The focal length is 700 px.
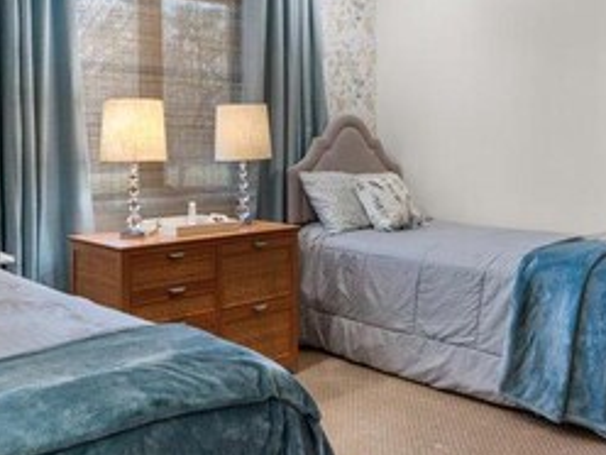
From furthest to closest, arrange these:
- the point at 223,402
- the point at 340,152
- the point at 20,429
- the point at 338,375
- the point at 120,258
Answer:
the point at 340,152 → the point at 338,375 → the point at 120,258 → the point at 223,402 → the point at 20,429

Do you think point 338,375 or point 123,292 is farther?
point 338,375

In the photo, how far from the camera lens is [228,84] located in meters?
4.12

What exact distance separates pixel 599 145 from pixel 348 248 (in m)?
1.54

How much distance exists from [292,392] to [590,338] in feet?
5.93

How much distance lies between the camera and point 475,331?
325 centimetres

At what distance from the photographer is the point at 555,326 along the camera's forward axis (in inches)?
115

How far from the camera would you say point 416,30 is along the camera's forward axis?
4706 mm

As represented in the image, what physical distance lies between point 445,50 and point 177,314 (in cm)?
257

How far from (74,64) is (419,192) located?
250 cm

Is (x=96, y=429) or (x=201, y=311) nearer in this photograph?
(x=96, y=429)

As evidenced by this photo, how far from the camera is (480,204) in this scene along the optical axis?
4.48m

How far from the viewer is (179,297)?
319 cm

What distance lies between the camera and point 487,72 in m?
4.32

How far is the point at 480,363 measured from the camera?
3241 millimetres

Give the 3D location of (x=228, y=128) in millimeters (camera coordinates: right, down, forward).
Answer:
(-383, -529, 3634)

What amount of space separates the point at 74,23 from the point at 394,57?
7.80ft

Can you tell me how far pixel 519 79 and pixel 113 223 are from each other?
99.2 inches

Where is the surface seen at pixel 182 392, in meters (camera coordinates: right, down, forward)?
(-0.22, 0.29, 1.32)

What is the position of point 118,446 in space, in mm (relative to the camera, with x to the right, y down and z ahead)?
(-306, 359, 1240)

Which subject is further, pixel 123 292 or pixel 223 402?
pixel 123 292

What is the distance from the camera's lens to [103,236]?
11.0 ft

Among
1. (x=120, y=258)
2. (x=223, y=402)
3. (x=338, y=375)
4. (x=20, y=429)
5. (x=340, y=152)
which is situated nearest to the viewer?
(x=20, y=429)
